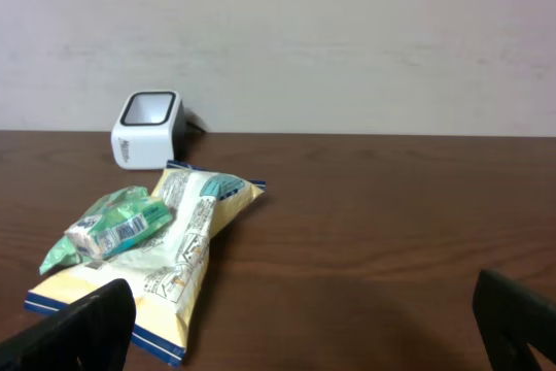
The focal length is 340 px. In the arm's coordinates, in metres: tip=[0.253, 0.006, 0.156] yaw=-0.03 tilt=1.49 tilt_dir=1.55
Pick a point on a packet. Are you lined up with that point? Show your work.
Packet: pixel (161, 267)
Spot straight below the gripper: below the picture
Gap right in the picture ≈ -0.112 m
Gap up in the picture ≈ 0.136 m
Picture right, in the arm's axes = (cos(yaw), sin(yaw)) = (cos(-0.03), sin(-0.03)) = (1.000, -0.030)
Picture up, in the arm's axes = (-sin(yaw), cos(yaw)) = (0.030, 1.000)
Move = gap right × picture right + gap up × picture up = -0.112 × (1.000, -0.030) + 0.136 × (0.030, 1.000) = (-0.108, 0.139) m
Target = tip + move = (0.253, 0.006) + (-0.108, 0.139) = (0.145, 0.145) m
Distance to move = √((-0.108)² + 0.139²) = 0.176 m
Lined up (within 0.02 m)? 0.176 ≥ 0.02, so no
